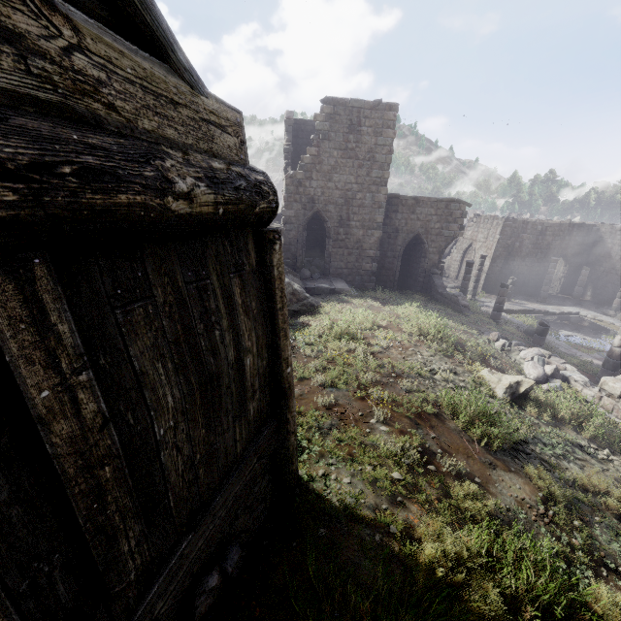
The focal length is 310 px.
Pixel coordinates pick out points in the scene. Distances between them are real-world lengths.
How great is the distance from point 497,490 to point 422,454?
1333mm

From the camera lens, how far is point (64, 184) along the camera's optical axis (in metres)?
1.09

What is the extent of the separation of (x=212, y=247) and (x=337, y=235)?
17380mm

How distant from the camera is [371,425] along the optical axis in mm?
5879

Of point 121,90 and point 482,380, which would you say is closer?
point 121,90

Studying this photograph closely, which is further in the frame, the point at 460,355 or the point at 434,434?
the point at 460,355

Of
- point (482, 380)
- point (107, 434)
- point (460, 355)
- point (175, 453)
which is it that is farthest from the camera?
point (460, 355)

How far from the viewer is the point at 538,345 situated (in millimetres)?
16188

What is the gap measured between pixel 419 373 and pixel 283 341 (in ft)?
21.4

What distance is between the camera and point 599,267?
29.1m

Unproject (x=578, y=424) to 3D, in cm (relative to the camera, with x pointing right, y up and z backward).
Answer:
(777, -330, -899)

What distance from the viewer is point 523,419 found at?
7996 millimetres

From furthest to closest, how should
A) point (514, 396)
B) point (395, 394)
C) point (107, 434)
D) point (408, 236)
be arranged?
point (408, 236) → point (514, 396) → point (395, 394) → point (107, 434)

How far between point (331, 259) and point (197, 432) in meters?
17.8

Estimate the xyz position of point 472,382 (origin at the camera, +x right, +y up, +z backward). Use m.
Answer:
(4.72, -2.11, -9.07)

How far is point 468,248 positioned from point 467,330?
2181 cm

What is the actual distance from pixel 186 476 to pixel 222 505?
643mm

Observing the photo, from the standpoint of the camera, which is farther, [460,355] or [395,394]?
[460,355]

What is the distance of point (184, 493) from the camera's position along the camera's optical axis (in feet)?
6.87

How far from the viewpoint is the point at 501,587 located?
3.42 m

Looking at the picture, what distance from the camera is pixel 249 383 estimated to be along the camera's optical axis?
2.77m

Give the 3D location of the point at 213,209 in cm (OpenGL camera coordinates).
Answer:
(-60, 63, -193)

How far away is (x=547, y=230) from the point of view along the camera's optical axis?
28.8m
